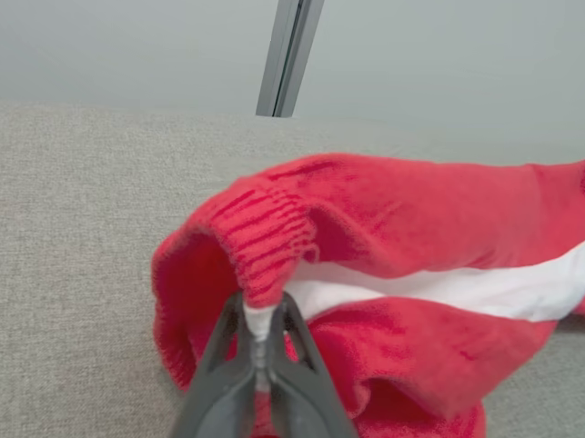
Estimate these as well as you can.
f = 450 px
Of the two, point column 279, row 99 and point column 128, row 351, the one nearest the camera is point column 128, row 351.
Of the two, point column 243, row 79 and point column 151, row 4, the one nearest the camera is point column 151, row 4.
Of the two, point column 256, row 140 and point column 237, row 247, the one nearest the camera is point column 237, row 247.
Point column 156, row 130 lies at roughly 33.1 centimeters from the camera.
